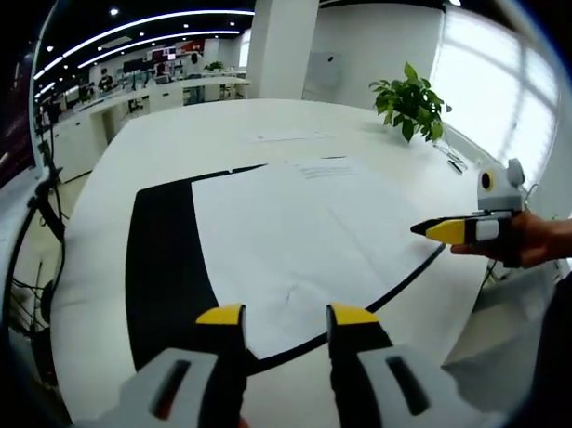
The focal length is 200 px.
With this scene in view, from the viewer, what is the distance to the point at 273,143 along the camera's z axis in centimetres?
47.7

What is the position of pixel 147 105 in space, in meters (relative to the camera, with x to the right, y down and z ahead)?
(-3.805, -3.008, 3.756)

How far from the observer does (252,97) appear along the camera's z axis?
2571 mm

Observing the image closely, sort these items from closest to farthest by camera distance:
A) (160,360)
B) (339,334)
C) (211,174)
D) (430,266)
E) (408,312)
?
(160,360)
(339,334)
(408,312)
(430,266)
(211,174)

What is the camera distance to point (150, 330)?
13.7 cm

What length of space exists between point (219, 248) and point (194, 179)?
0.552 feet

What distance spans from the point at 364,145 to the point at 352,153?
11.8 cm

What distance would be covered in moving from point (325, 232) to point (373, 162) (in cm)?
33.1

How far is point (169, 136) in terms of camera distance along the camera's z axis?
0.47 meters

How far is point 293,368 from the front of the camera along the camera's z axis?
5.47 inches

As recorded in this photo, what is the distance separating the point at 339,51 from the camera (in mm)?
2254

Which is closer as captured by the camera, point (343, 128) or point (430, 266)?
point (430, 266)

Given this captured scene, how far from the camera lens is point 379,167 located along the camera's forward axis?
0.47m

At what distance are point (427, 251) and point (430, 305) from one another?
3.69 inches

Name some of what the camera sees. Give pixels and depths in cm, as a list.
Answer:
- white pages (302, 226): 26.7 cm

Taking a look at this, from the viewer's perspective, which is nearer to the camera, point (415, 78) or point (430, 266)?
point (430, 266)

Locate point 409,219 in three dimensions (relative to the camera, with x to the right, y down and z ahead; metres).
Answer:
(0.224, 0.010, 0.305)

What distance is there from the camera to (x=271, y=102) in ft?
2.95
